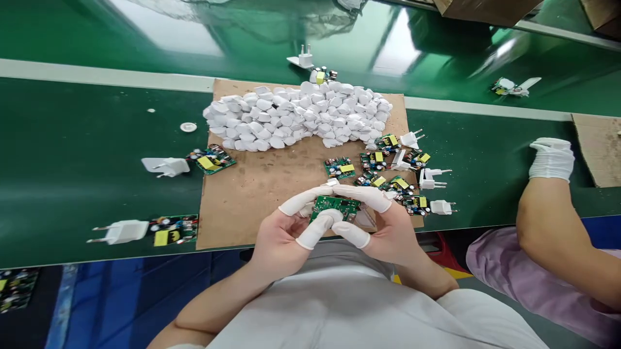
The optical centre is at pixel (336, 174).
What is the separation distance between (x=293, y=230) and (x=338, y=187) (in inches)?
3.50

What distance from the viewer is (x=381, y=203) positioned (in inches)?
5.99

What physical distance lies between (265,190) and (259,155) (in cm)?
8.2

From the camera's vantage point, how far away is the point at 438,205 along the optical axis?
0.293 metres

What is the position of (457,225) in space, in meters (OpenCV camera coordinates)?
(0.254, 0.143, 0.320)

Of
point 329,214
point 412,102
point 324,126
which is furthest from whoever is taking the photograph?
point 412,102

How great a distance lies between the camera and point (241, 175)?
0.253 meters

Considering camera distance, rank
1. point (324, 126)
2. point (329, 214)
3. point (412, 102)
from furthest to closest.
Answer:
point (412, 102)
point (324, 126)
point (329, 214)

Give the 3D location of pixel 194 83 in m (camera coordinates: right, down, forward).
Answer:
(-0.251, -0.213, 0.266)

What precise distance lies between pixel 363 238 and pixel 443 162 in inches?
11.95

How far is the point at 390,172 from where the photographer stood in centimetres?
30.1

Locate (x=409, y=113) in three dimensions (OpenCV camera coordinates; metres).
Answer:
(0.161, -0.182, 0.340)

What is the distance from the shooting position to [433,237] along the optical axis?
1.310 metres

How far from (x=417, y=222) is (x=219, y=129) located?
40.2 centimetres

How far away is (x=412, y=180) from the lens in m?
0.310

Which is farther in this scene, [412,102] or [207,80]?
[412,102]

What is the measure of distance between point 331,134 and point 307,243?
216mm

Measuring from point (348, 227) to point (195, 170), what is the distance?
270mm

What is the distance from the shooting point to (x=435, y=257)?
715 millimetres

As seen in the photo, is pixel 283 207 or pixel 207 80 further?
pixel 207 80

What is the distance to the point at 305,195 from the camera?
164 millimetres

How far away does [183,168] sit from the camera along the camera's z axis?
23.5 cm
